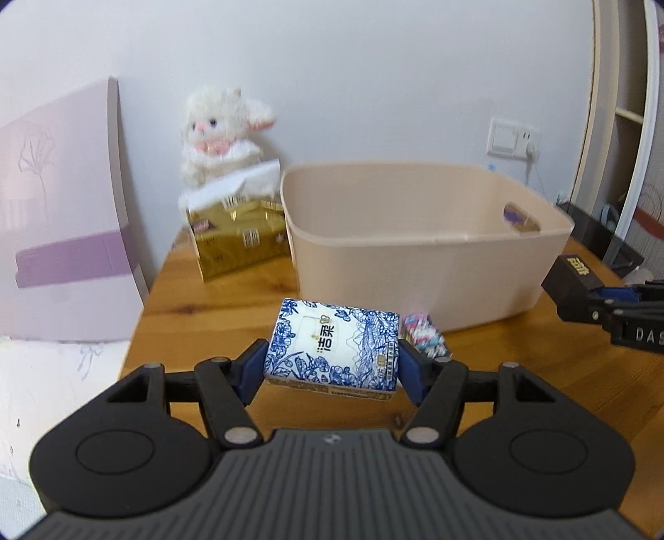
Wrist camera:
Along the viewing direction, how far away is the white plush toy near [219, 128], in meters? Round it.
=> 0.42 meters.
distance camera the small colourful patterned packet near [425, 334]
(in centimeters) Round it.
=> Maybe 24 centimeters.
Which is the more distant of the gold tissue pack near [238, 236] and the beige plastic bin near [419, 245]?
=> The gold tissue pack, by depth.
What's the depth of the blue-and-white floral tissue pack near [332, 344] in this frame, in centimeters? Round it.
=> Close to 14 centimeters.
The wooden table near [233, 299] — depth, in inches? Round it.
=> Its depth is about 14 inches.
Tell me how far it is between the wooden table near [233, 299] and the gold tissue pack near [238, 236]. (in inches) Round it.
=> Roughly 3 inches in a straight line.
